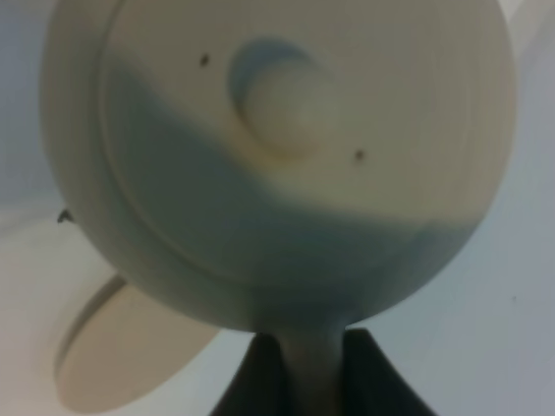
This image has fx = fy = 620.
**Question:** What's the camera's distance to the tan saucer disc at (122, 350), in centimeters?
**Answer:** Around 30.6 centimeters.

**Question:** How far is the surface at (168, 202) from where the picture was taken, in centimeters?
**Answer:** 15.0 centimeters or so.

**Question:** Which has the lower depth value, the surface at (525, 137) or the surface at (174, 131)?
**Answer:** It looks like the surface at (174, 131) is nearer.

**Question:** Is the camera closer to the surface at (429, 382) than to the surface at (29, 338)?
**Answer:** No.

